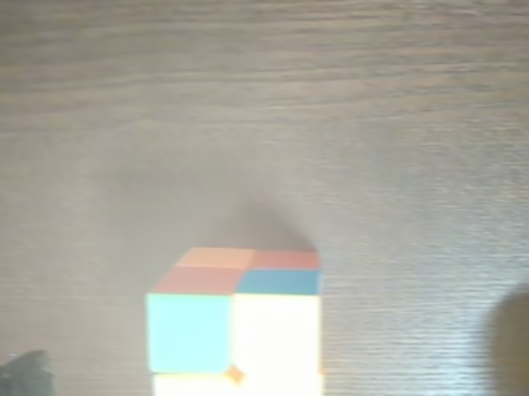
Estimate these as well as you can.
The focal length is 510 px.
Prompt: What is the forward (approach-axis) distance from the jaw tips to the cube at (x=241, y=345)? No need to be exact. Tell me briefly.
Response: Close to 43mm.

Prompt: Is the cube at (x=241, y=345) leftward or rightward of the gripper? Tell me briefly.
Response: Left.

